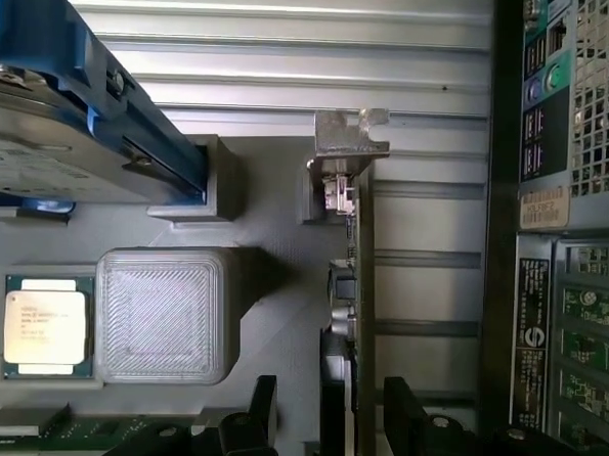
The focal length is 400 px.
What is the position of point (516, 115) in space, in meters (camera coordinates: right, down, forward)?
(0.110, -0.059, 0.210)

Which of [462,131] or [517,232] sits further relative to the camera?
[462,131]

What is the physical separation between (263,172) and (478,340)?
151 millimetres

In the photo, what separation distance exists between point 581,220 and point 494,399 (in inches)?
4.17

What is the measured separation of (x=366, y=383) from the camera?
0.216 metres

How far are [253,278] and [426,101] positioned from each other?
0.455ft

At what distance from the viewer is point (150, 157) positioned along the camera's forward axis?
0.425ft

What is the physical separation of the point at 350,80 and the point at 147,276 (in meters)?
0.186

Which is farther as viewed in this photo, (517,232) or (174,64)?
(174,64)

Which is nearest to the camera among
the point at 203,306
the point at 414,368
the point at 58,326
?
the point at 203,306

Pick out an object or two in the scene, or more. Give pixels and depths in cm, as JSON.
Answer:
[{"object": "gpu", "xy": [350, 292], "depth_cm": 15.0}, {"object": "grey fixture", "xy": [272, 221], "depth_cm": 22.1}, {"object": "grey block", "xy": [166, 314], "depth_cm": 8.0}, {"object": "small square chip", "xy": [46, 325], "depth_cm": 20.1}]

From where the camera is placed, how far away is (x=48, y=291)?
0.665ft

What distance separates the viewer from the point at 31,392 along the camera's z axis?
0.211 metres

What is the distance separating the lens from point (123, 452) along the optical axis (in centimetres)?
8.7

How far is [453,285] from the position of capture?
8.83 inches

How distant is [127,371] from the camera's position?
8.0 centimetres

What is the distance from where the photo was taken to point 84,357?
0.201m

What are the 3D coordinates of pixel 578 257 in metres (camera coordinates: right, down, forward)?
(0.130, 0.014, 0.189)
